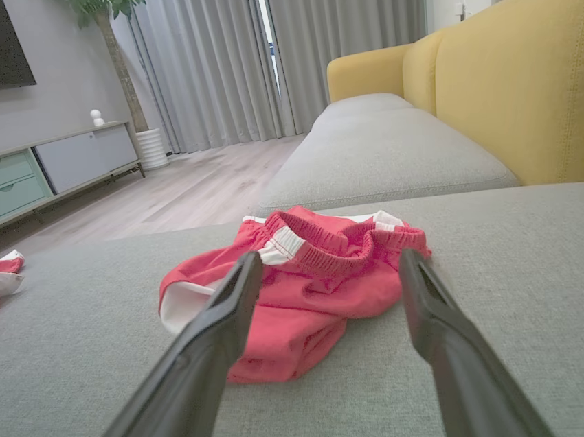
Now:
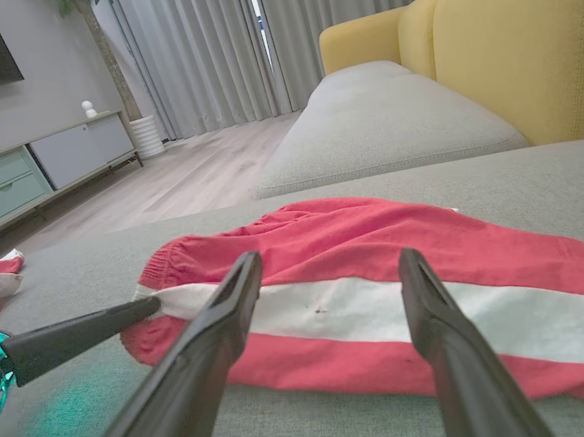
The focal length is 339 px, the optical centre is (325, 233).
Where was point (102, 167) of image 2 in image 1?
[104, 174]
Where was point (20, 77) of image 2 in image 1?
[32, 82]
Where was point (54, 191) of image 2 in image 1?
[54, 195]
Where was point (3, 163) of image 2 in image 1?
[7, 164]
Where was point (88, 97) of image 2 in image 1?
[97, 106]
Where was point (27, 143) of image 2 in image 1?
[32, 146]
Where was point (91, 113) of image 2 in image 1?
[99, 122]
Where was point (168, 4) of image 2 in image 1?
[184, 24]
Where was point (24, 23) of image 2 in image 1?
[42, 31]
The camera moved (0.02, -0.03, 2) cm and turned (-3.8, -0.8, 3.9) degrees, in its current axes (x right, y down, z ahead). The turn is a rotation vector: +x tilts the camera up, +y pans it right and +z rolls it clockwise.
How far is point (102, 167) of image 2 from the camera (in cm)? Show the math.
In image 1: (104, 174)
Lens distortion: small
Without the rotation = (104, 174) rotated by (3.8, 0.8, -3.9) degrees = (104, 166)
Disparity in x = 104 - 102 = 2 px, too small to triangulate
Estimated depth ≈ 255.8 cm
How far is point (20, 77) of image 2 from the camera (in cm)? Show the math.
In image 1: (32, 82)
Lens distortion: too large to triangulate
Estimated depth ≈ 227.7 cm
